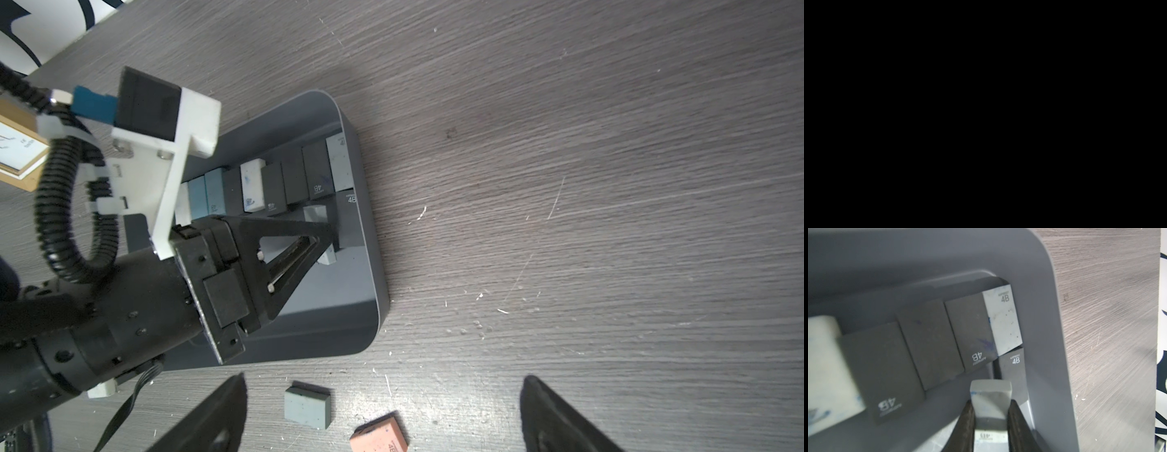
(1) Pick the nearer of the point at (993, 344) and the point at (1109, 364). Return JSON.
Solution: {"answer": "point at (993, 344)"}
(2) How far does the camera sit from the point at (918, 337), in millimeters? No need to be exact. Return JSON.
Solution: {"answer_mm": 73}
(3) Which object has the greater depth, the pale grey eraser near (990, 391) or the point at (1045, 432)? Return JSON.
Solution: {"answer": "point at (1045, 432)"}
